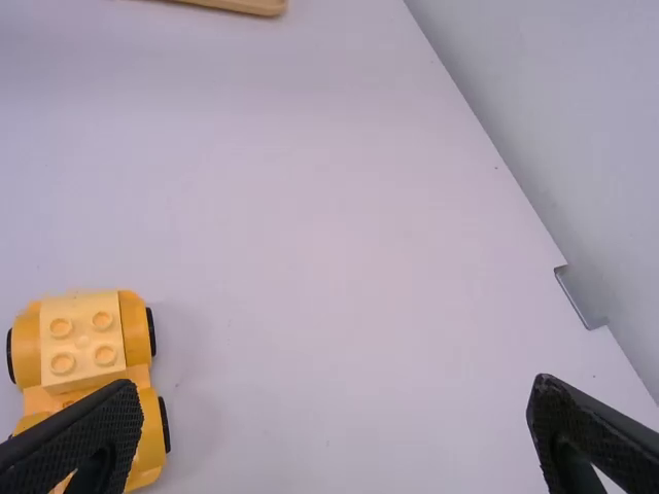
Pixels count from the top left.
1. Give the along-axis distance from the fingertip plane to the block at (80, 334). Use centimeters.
roughly 7.3 centimeters
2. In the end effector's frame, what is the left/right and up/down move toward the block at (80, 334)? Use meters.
0.112 meters to the left, 0.038 meters down
